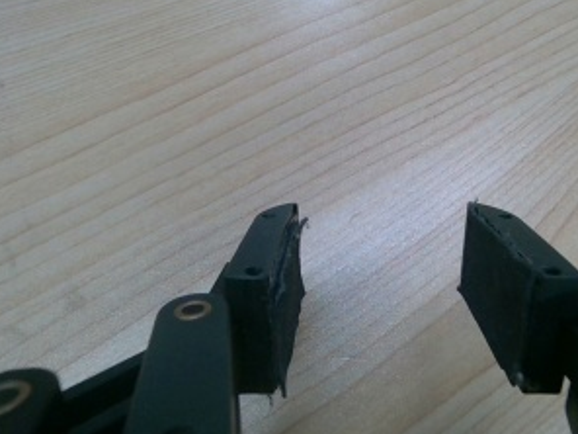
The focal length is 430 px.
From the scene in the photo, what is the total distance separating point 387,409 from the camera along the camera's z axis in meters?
0.113

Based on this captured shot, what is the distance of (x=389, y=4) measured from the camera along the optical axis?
18.1 cm

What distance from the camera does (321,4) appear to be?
185 mm

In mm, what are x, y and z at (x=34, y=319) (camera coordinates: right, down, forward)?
(-75, 30, 135)

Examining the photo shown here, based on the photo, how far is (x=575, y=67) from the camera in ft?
0.519

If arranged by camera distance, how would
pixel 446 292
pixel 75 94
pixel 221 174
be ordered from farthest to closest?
1. pixel 75 94
2. pixel 221 174
3. pixel 446 292

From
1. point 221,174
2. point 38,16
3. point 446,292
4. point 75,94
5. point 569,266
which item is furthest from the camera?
point 38,16

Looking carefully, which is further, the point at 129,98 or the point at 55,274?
the point at 129,98

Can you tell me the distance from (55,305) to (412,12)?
175 millimetres

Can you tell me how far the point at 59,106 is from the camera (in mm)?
171

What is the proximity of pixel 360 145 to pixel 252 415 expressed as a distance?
9.3 cm

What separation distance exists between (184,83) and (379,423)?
0.139m

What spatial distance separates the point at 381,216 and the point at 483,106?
2.45 inches

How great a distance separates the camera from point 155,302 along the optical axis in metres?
0.134

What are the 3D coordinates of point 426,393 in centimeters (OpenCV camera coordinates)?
(3.8, 4.9, 11.4)

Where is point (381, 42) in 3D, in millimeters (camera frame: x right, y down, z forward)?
(39, -73, 172)

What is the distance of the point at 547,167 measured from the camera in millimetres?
140

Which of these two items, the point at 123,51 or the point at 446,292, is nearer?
the point at 446,292

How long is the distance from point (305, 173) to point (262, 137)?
0.072 ft

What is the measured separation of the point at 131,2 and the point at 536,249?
0.639ft

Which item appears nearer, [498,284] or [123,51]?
[498,284]

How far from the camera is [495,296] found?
8.1cm

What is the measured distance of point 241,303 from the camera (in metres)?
0.074
